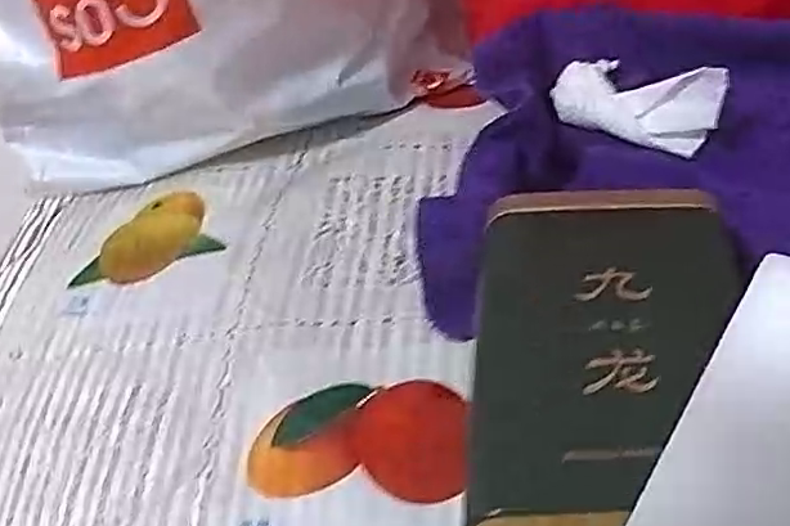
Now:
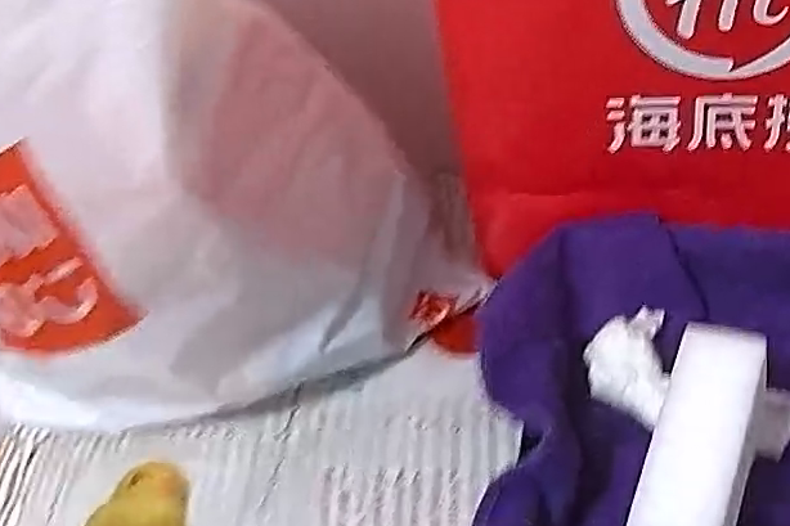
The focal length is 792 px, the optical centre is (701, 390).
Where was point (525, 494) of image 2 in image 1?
[508, 148]
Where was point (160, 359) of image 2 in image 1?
[206, 69]
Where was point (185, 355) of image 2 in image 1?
[226, 70]
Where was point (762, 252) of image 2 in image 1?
[704, 31]
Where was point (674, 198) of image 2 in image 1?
out of view
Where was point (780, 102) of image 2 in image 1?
out of view
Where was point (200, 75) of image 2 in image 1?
out of view
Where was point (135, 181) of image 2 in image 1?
out of view
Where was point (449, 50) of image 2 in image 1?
out of view
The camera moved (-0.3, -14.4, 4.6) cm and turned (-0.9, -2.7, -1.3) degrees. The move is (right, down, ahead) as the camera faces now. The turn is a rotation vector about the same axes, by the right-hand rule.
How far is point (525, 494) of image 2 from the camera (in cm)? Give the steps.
Match in image 1: (508, 148)
Lens distortion: too large to triangulate
Depth ≈ 26.4 cm
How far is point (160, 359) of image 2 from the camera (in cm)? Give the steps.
Match in image 1: (206, 69)
Lens distortion: too large to triangulate
Depth ≈ 25.2 cm
